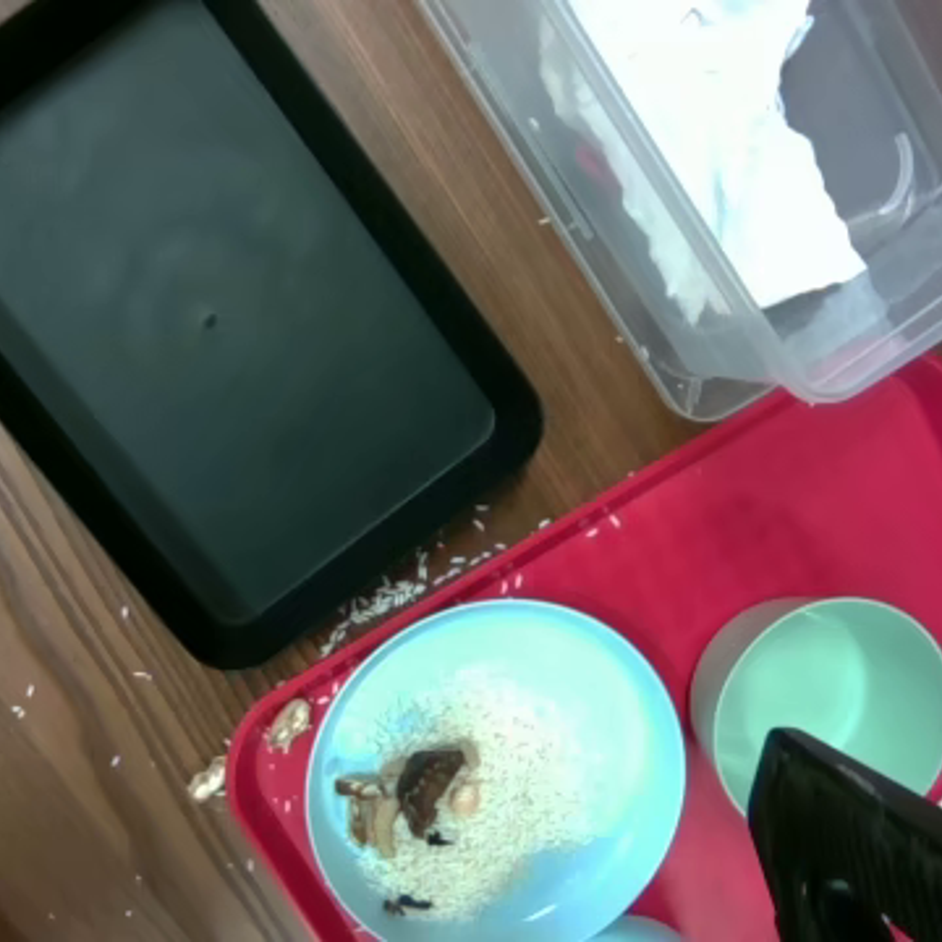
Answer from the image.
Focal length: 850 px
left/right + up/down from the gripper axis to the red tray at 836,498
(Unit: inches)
Right by 9.9 in, down by 5.1 in.
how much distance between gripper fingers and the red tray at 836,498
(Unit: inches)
16.6 in.
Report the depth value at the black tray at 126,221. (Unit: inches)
15.3 in.
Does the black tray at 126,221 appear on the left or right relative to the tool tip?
Left.
